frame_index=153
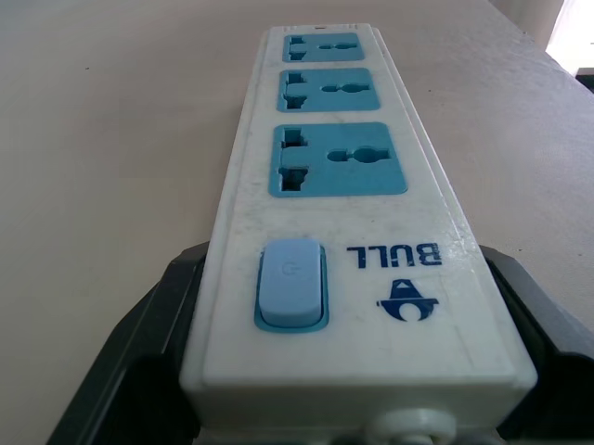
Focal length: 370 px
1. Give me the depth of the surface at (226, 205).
Depth: 8.7 centimeters.
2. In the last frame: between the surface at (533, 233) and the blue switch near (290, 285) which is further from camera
Probably the surface at (533, 233).
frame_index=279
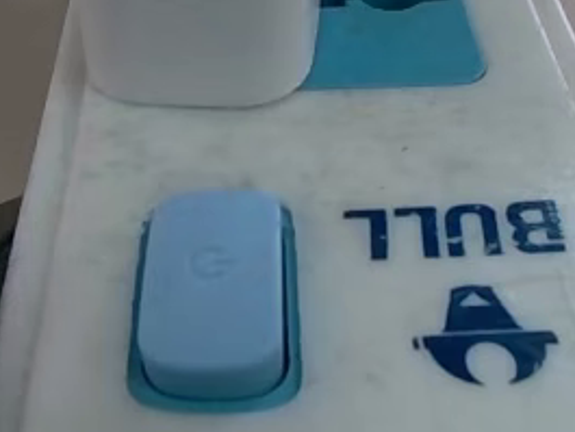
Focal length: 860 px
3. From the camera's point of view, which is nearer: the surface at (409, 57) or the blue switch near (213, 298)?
The blue switch near (213, 298) is nearer.
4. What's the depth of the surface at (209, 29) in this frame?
It's roughly 7.8 centimeters from the lens.
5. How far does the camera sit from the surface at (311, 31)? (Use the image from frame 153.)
17.4 centimeters, roughly.
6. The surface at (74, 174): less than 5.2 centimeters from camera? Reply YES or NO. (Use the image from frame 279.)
NO.
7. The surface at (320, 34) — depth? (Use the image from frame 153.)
17.1 centimeters.
